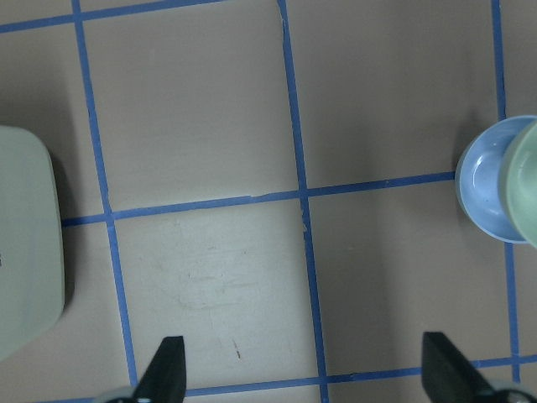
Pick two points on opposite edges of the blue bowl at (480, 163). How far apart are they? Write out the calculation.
Actual size: about 12.6 cm
Opposite edges: (489, 234), (498, 122)
Size in the image = sqrt((498 - 489)^2 + (234 - 122)^2) = 112 px
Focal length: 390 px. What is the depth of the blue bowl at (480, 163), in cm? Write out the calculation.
Depth = focal length * actual size / size in the image = 390 * 12.6 / 112 = 43.9 cm
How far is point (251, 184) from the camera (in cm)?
47.2
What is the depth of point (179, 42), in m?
0.45
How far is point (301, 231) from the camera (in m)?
0.48
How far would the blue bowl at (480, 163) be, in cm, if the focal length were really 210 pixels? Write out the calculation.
Depth = focal length * actual size / size in the image = 210 * 12.6 / 112 = 23.6 cm
